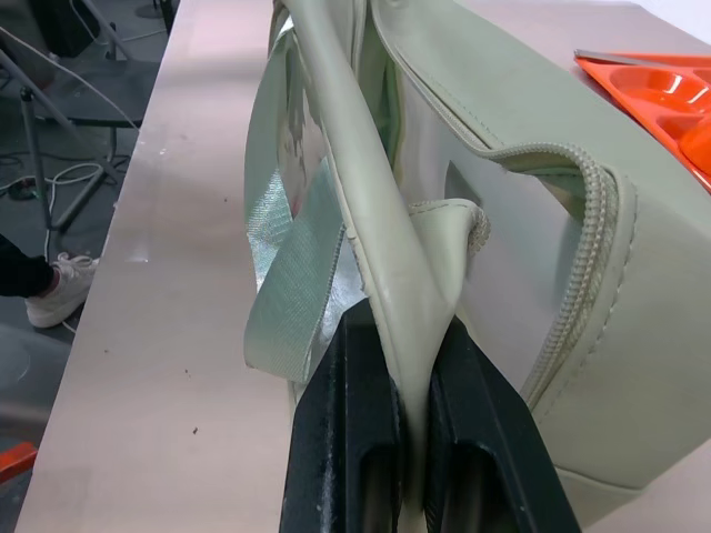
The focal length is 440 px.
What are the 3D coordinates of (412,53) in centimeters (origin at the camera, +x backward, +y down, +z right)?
(-13.8, -6.7, 2.0)

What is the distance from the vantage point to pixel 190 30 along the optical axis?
552 mm

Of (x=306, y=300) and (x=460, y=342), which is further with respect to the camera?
(x=306, y=300)

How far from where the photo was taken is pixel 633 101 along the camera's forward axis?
1.500 ft

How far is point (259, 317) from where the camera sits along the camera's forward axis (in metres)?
0.150

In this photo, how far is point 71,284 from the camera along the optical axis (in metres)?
1.120

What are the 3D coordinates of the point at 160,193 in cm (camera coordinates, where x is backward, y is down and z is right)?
(-32.4, -5.4, -14.0)

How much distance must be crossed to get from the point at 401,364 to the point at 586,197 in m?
0.043

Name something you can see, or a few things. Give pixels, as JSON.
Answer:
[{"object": "floor", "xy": [122, 50]}]

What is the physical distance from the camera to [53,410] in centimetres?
20.7

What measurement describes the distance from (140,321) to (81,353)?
3.2cm

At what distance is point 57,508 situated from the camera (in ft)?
0.586

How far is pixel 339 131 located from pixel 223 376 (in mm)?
169

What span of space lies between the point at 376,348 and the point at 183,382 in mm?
180

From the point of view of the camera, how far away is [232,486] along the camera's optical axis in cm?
18.6

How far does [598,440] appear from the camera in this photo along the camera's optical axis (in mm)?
87

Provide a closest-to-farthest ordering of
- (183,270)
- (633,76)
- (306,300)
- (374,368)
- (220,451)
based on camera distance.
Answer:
(374,368) < (306,300) < (220,451) < (183,270) < (633,76)

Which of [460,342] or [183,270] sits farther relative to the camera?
[183,270]
